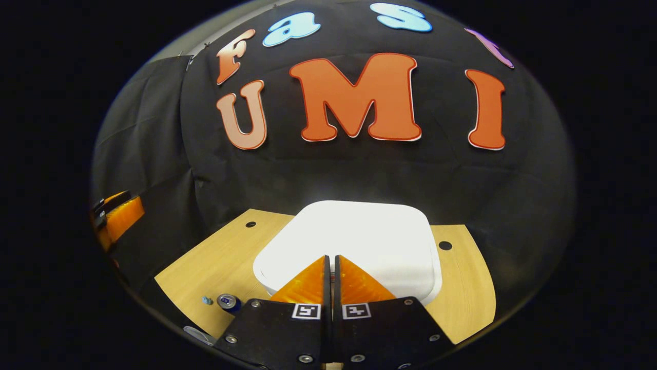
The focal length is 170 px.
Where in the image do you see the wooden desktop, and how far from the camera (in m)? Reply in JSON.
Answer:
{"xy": [216, 262], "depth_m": 0.415}

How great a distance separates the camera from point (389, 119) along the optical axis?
0.374 m

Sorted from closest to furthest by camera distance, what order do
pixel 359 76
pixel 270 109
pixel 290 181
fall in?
pixel 359 76 < pixel 270 109 < pixel 290 181

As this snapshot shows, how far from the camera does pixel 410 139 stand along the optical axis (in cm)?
38.2

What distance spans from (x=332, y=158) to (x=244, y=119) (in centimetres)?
40.0

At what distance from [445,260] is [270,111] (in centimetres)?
78.6

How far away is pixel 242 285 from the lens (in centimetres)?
33.6

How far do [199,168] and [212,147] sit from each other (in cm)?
14.0

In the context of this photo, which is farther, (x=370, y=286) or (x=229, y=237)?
(x=229, y=237)

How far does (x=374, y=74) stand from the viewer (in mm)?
313

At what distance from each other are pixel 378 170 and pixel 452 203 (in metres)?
0.295

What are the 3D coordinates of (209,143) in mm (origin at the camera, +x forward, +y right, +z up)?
(596, -574, 246)

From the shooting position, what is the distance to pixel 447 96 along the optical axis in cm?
27.6

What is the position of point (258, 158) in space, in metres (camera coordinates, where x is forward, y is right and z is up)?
(0.597, -0.283, 0.138)

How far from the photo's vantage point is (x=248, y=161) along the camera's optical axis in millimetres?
622

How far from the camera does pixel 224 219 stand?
74.3cm

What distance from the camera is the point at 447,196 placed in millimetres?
432

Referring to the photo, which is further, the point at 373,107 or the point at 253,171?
the point at 253,171
